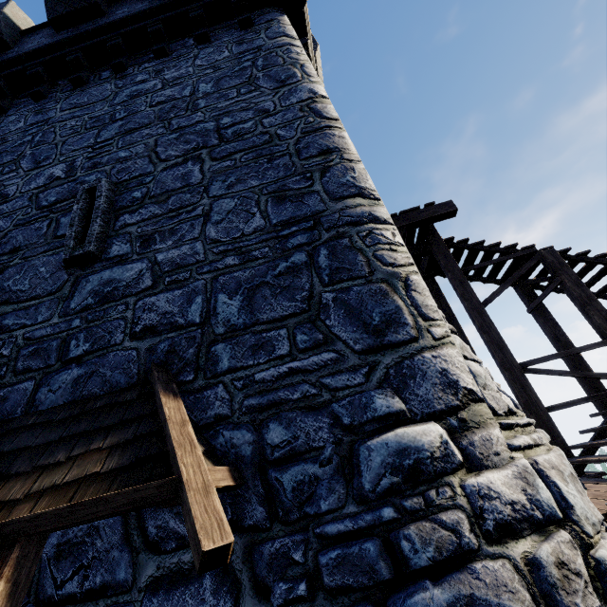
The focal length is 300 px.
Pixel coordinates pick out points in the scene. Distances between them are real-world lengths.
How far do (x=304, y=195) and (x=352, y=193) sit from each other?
23.3 inches

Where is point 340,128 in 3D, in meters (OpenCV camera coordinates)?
(0.56, -2.60, 4.50)

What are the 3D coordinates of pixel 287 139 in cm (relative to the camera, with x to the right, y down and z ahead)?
(-23, -240, 446)

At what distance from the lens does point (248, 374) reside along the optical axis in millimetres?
2832

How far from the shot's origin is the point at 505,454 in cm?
225

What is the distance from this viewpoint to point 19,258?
4.33 m

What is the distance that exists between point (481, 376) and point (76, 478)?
332cm

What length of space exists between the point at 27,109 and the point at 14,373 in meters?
6.97

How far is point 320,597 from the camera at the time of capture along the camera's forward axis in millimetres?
1937

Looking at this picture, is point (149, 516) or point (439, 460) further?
point (149, 516)

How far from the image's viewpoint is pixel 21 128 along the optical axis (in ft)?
21.2

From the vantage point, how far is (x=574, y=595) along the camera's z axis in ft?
5.60

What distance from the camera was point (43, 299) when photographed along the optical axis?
384cm

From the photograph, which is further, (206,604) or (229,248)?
(229,248)

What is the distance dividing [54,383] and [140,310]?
1.12 metres

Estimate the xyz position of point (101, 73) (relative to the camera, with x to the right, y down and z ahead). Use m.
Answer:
(-4.73, -5.37, 7.09)

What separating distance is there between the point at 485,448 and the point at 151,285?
12.0 feet

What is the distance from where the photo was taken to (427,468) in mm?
2102

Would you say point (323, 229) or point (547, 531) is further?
point (323, 229)

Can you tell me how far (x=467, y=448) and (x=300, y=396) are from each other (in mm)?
1322

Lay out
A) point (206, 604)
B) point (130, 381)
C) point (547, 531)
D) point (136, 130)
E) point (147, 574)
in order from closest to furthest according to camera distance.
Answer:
1. point (547, 531)
2. point (206, 604)
3. point (147, 574)
4. point (130, 381)
5. point (136, 130)

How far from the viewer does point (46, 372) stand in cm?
328

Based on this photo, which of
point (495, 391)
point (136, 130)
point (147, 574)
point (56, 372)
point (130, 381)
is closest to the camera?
point (147, 574)
